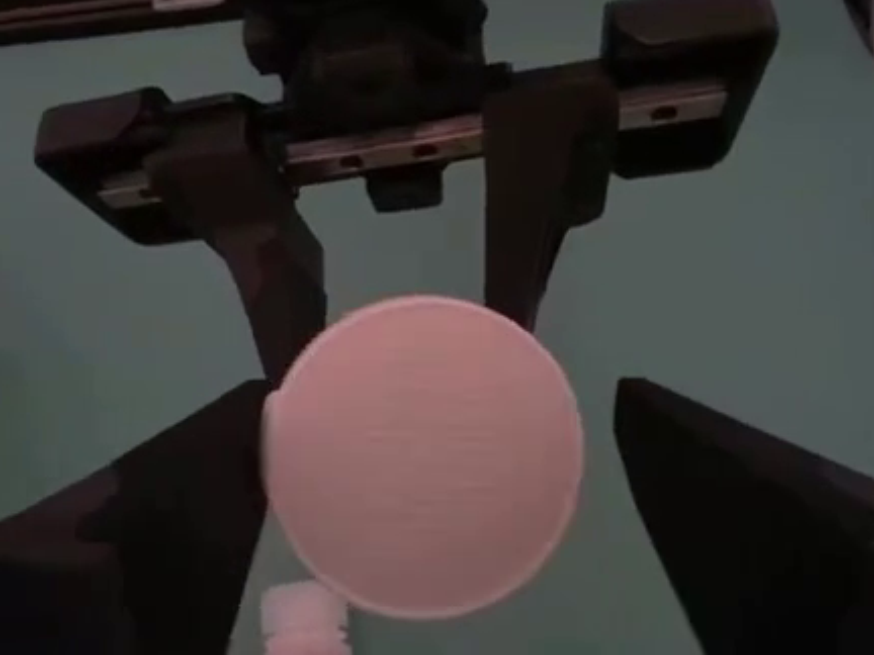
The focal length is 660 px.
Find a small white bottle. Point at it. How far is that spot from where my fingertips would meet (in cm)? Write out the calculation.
Where the fingertips would meet: pixel (449, 411), depth ≈ 11.0 cm
Small white bottle: pixel (304, 611), depth ≈ 23.0 cm
Ahead = object depth − fingertip depth = 23.0 − 11.0 = 12.0 cm
Right of the fingertips ≈ -4.0 cm
Down from the fingertips ≈ 9.2 cm
Distance = √(ahead² + right² + down²) = √(12.0² + (-4.0)² + 9.2²) = 15.6 cm
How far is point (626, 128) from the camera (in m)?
0.161
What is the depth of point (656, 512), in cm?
9.3
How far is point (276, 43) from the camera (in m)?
0.156
